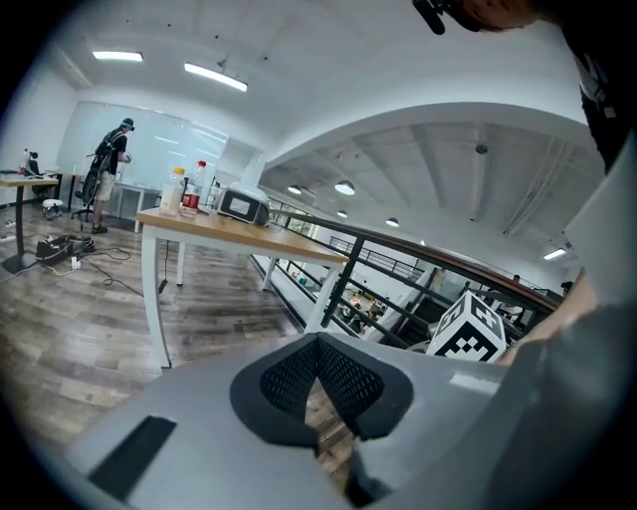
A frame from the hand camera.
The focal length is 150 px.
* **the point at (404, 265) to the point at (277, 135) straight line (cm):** 655
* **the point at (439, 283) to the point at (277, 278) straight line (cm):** 585
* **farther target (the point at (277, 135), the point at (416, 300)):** point at (416, 300)
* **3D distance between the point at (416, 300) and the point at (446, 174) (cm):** 385
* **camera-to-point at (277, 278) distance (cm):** 204
